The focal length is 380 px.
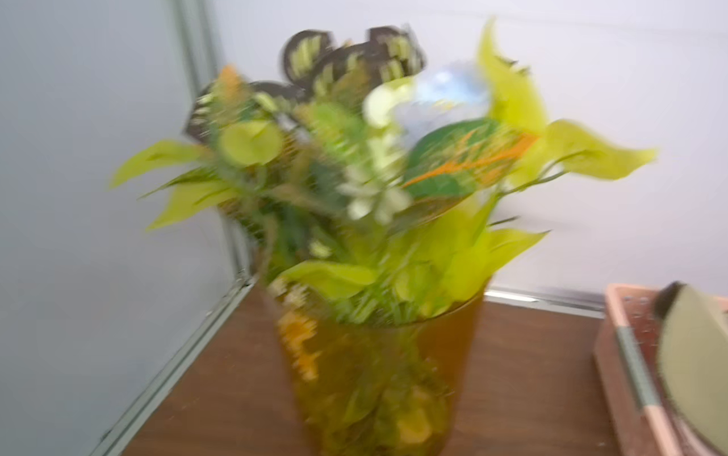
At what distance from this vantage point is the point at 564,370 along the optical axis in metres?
0.366

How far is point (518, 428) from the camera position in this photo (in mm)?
318

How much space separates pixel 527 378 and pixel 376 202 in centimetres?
27.7

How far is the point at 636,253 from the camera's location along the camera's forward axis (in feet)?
1.363

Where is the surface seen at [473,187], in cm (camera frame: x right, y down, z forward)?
(5.2, -1.7, 17.4)

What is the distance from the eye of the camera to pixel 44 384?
0.317 metres

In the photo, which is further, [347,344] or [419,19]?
[419,19]

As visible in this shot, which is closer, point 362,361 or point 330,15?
point 362,361

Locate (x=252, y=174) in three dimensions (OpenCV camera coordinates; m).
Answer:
(-0.060, -0.027, 0.228)

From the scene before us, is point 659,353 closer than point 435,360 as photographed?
No

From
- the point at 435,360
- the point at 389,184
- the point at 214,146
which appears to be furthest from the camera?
the point at 435,360

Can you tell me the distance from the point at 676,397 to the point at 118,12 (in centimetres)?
52.1

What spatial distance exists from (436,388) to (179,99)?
14.27 inches

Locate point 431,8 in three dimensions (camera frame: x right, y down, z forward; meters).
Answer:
(0.066, -0.189, 0.362)

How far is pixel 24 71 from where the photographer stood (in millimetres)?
296

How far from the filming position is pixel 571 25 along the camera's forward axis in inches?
13.12

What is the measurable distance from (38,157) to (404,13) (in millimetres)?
308

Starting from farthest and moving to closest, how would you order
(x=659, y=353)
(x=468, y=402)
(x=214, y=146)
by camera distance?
(x=468, y=402)
(x=659, y=353)
(x=214, y=146)

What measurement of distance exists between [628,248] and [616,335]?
15.8 cm

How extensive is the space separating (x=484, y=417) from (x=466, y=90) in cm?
27.2

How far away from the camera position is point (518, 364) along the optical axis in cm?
37.7

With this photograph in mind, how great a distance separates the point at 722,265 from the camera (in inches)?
15.36

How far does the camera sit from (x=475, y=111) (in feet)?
0.624
